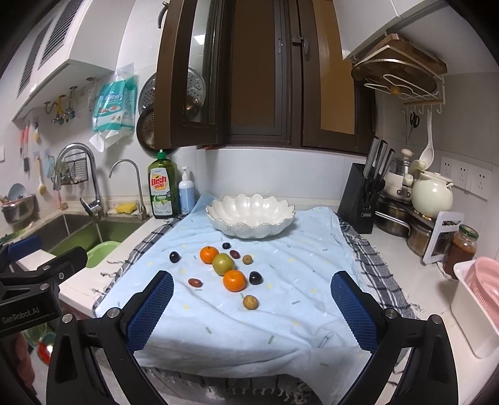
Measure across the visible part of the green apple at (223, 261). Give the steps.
Actual size ~ 4.6 cm
Endpoints: (213, 269), (231, 257)
Apparent size = sqrt((231 - 213)**2 + (269 - 257)**2) = 22 px
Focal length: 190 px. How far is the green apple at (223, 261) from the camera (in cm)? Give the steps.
Depth = focal length * actual size / apparent size = 190 * 4.6 / 22 = 39.7 cm
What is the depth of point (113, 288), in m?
0.310
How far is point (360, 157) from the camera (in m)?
0.701
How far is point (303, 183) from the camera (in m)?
0.731
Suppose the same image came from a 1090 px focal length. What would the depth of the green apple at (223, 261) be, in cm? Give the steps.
Depth = focal length * actual size / apparent size = 1090 * 4.6 / 22 = 227.9 cm
